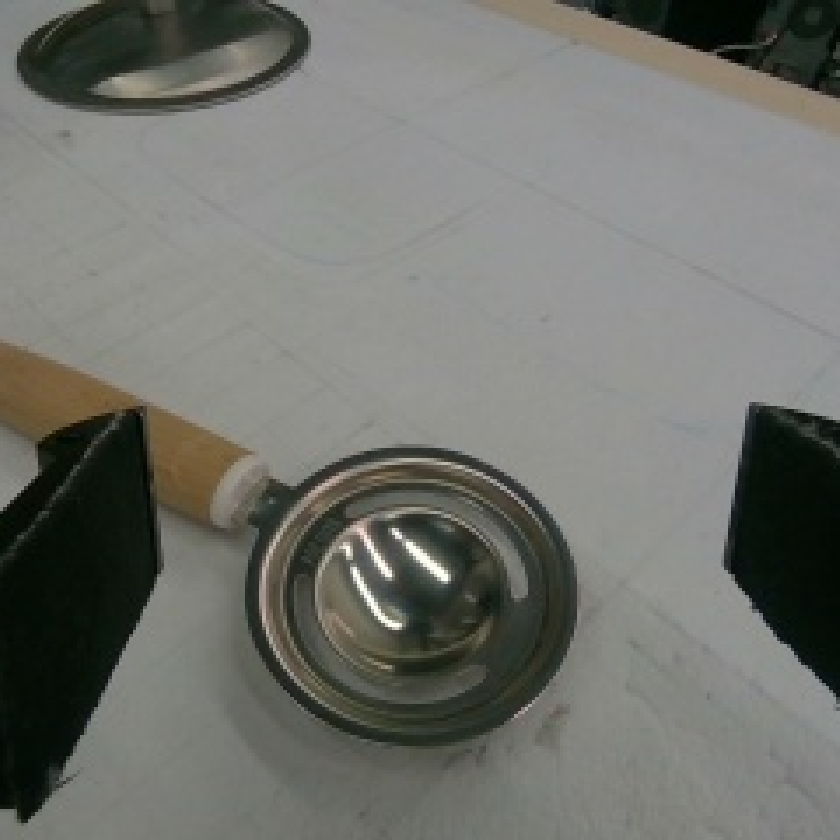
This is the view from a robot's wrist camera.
Operator: Set the gripper width for the round shiny bowl at (411,568): how wide is it? Answer in cm.
Robot: 7.1
Operator: Looking at this photo, what's the depth of the light wooden handle? Answer in cm.
Robot: 20.2
